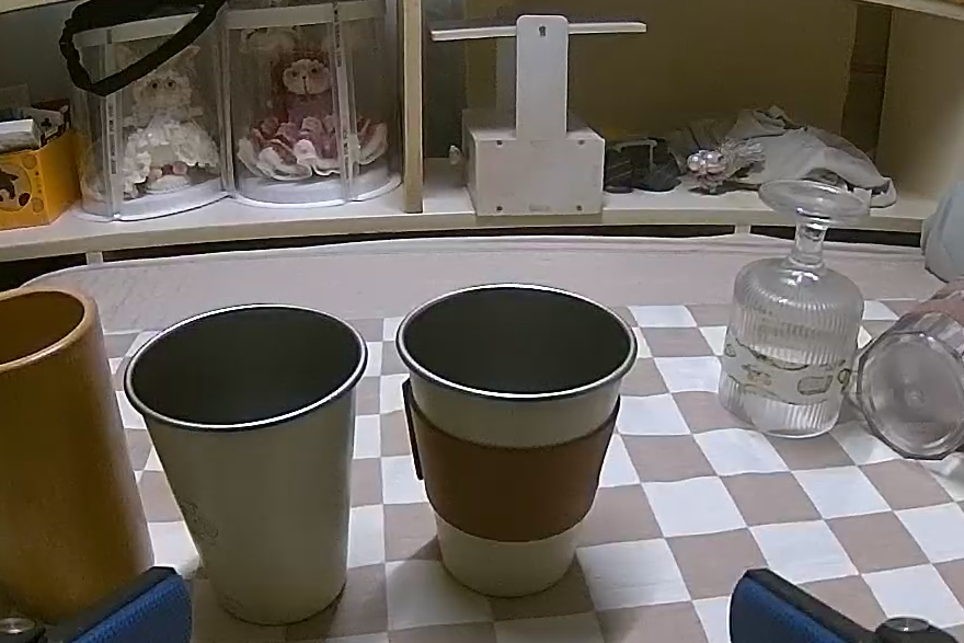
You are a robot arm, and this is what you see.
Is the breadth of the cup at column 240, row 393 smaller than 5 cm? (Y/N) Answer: N
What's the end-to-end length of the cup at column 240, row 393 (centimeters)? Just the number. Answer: 11.7
